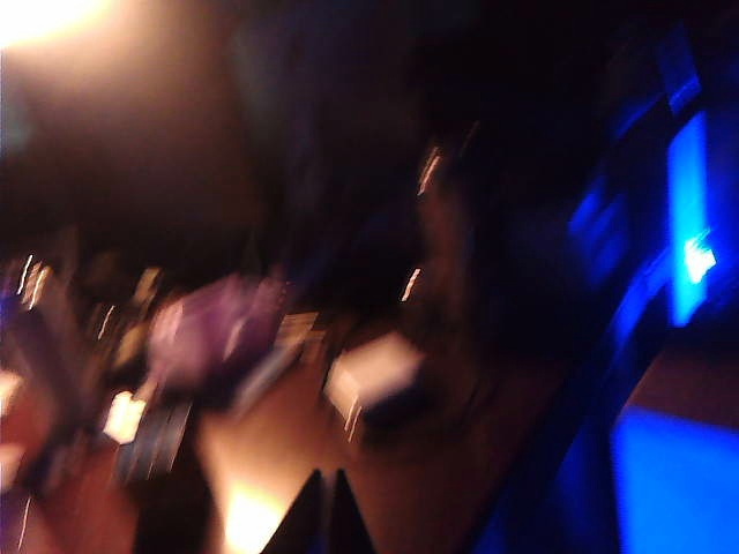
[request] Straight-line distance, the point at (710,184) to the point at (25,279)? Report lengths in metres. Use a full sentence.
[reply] The segment joining the point at (710,184) and the point at (25,279) has a length of 0.797 m.
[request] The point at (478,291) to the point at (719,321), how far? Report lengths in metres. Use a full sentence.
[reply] From the point at (478,291) to the point at (719,321) it is 0.216 m.
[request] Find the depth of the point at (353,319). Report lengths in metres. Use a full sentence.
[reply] The z-distance from the camera to the point at (353,319) is 0.729 m.
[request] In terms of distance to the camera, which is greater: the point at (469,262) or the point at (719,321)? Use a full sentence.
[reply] Comparing the point at (719,321) and the point at (469,262), the more distant object is the point at (469,262).
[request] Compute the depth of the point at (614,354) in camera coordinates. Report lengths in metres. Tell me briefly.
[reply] The point at (614,354) sits 0.568 m from the camera.
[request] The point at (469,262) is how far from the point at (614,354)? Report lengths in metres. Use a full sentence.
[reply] The distance separating the point at (614,354) and the point at (469,262) is roughly 0.188 m.
